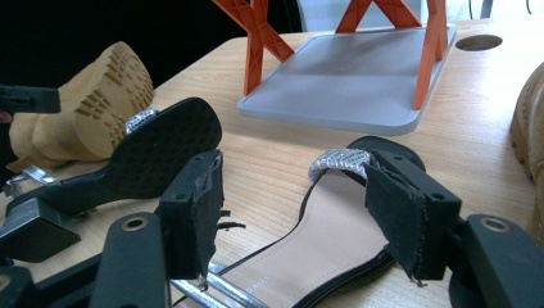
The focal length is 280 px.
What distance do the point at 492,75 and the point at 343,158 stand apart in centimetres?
23.2

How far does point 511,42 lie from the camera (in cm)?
34.2

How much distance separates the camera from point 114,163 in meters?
0.262

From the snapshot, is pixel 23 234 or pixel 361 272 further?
pixel 23 234

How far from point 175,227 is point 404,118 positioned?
0.265 metres

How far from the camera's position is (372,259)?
174mm

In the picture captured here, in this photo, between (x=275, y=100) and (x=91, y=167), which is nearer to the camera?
(x=275, y=100)

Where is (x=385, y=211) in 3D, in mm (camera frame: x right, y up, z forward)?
(37, -18, 89)

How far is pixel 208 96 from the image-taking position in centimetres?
48.4

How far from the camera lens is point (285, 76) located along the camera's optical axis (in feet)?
1.424

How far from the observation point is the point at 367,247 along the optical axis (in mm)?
181

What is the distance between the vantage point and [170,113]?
25.2 centimetres

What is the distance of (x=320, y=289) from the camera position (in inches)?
6.10

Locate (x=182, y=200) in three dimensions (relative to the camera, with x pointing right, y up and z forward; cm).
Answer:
(-2.2, -1.2, 6.9)

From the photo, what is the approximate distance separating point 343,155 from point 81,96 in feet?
1.284

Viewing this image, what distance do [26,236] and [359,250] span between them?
12.01 inches

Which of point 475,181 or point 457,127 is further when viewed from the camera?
point 457,127
